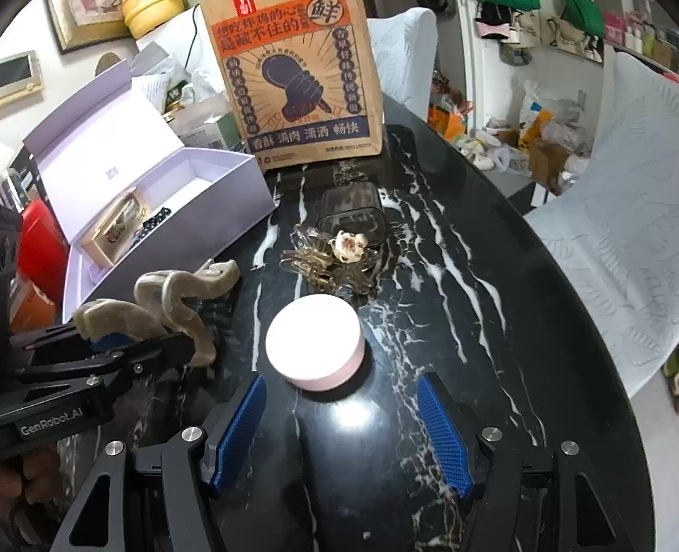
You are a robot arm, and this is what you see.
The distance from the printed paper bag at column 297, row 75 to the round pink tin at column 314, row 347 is 10 inches.
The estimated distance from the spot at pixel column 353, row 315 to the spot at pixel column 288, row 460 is 3 inches.
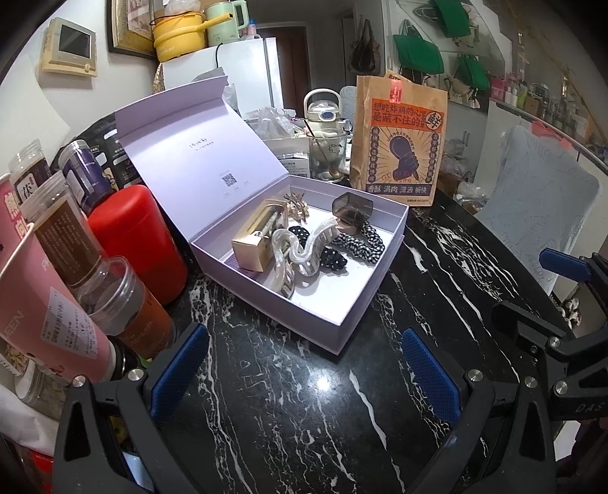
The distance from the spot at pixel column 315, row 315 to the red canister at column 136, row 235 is 8 inches.
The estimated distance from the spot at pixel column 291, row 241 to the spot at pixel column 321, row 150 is 11 inches.
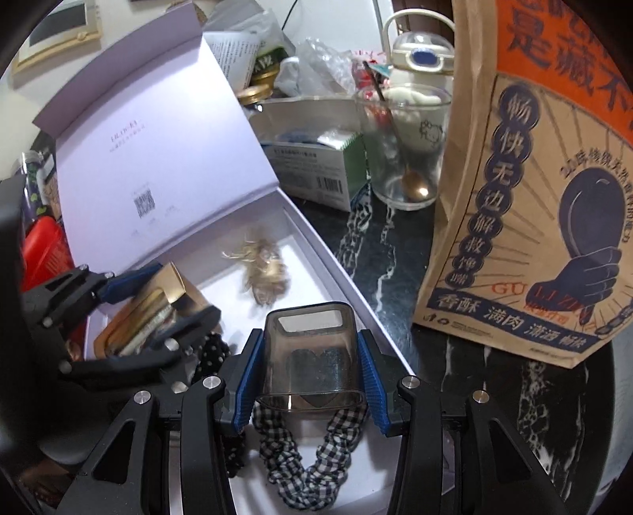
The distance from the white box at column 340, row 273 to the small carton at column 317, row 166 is 5 inches.
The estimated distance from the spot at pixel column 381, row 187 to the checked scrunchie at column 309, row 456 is 9 inches.
